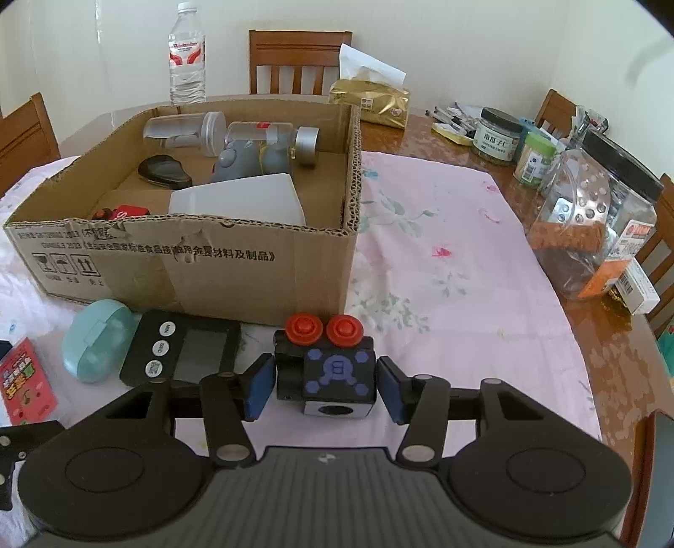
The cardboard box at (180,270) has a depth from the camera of 0.151 m.
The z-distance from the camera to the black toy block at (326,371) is 0.127 m.
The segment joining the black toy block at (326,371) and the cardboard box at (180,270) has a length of 0.091 m.
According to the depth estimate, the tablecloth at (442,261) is 0.241 m from the camera.
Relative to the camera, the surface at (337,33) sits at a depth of 0.872 m.
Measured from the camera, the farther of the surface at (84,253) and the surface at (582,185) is the surface at (582,185).
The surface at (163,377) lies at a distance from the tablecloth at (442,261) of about 0.216 m.
